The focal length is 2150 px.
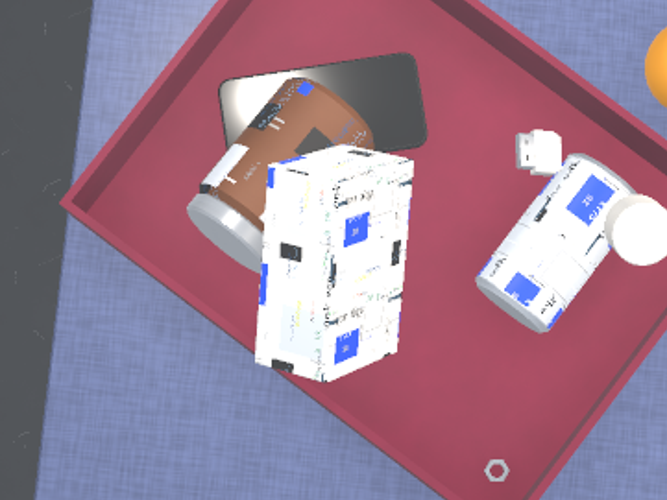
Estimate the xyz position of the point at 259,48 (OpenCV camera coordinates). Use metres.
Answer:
(-0.056, -0.152, 1.629)

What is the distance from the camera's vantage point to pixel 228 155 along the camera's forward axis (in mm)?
1538

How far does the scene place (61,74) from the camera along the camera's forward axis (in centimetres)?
259.0

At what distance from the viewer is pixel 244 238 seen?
1.510 meters

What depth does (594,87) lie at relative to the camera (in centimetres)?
154.7

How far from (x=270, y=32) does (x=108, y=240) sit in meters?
0.214

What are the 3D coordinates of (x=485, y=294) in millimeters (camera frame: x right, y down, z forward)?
(112, 33, 1586)

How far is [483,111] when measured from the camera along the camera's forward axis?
63.76 inches

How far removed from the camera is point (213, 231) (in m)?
1.546

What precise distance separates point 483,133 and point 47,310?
3.457ft

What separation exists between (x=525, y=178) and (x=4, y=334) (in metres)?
1.092

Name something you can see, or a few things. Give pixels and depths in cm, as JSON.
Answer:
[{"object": "plug", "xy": [538, 152], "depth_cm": 155.8}, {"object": "can", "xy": [555, 244], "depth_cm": 154.0}, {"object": "cylinder", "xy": [640, 229], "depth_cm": 151.9}]

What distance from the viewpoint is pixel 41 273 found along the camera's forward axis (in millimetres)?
2562

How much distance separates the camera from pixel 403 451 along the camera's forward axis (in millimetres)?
1590
